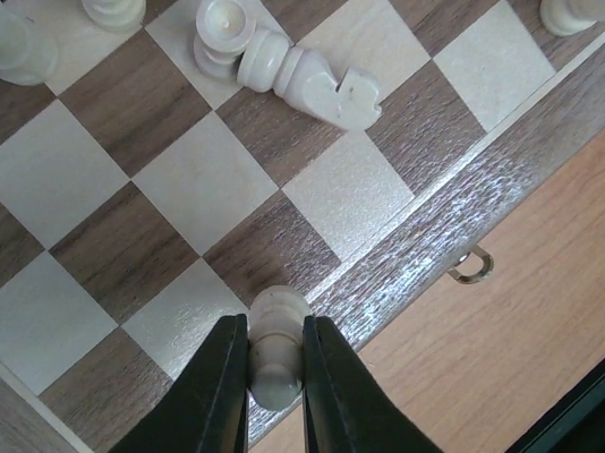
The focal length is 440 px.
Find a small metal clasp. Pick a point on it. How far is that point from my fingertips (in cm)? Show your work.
Where the fingertips would meet: at (276, 342), depth ≈ 9.5 cm
Small metal clasp: at (487, 261), depth ≈ 14.8 cm
Forward = object depth - fingertip depth = 14.8 - 9.5 = 5.3 cm
Right of the fingertips ≈ 7.1 cm
Down from the fingertips ≈ -0.8 cm
Distance = sqrt(forward^2 + right^2 + down^2) = sqrt(5.3^2 + 7.1^2 + (-0.8)^2) = 8.9 cm
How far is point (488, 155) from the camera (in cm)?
14.0
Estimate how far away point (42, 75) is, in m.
0.117
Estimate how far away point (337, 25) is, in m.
0.130
